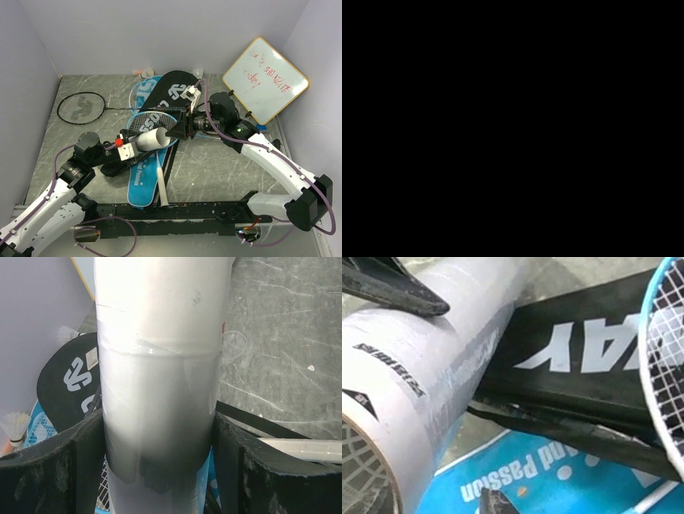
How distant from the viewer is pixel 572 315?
1.469 feet

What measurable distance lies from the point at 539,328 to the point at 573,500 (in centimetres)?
14.6

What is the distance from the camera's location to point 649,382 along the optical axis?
37.4 cm

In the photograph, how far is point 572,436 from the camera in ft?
1.26

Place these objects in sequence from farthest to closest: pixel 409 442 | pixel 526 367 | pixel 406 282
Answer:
pixel 526 367 → pixel 406 282 → pixel 409 442

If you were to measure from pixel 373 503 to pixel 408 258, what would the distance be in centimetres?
51.9

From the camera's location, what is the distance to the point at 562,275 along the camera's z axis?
1.640 ft

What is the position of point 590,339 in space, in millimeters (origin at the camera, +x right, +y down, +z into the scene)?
(60, -35, 433)

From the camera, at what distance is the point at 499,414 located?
414mm

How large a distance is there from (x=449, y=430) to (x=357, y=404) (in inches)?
2.30

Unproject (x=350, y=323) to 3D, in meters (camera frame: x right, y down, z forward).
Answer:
(-0.057, -0.021, 0.182)

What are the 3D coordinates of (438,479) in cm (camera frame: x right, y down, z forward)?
(-6.5, 8.2, 45.5)

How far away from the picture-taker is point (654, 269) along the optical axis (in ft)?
1.48

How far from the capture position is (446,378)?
190mm

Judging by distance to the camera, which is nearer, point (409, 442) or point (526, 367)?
point (409, 442)

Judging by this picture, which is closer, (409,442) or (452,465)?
(409,442)

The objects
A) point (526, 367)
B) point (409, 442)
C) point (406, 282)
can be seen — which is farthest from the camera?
point (526, 367)

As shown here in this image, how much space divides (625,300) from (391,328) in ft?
0.93

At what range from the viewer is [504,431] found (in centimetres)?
44.8

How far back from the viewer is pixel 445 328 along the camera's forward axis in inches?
8.51

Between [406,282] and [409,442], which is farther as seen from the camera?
[406,282]

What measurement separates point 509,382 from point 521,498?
0.304ft

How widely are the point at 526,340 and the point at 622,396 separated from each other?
0.335ft
